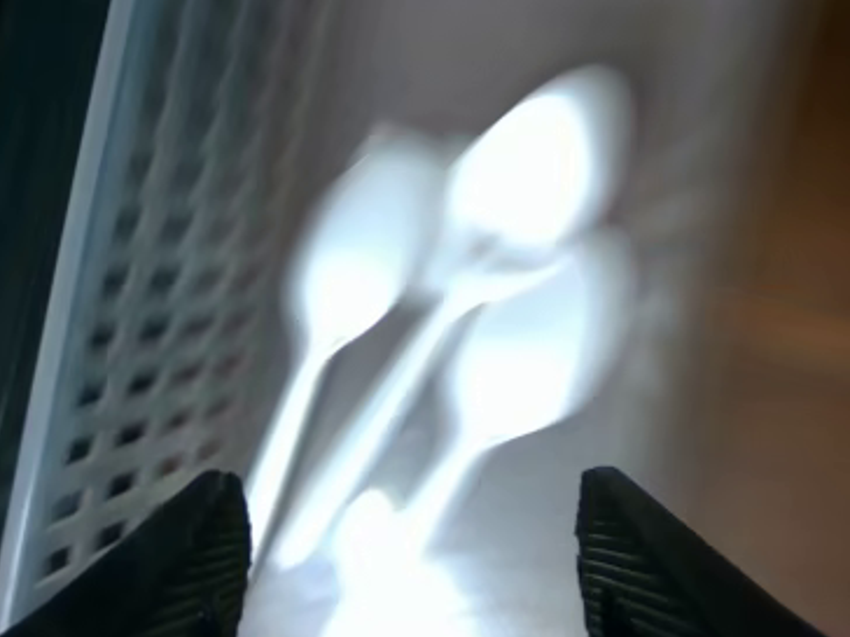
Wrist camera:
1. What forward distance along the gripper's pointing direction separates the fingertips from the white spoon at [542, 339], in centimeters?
About 10 cm
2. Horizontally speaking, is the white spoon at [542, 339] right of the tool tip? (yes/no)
Yes
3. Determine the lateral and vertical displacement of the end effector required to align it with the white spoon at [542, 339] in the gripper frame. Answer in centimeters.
Right 4 cm / down 3 cm
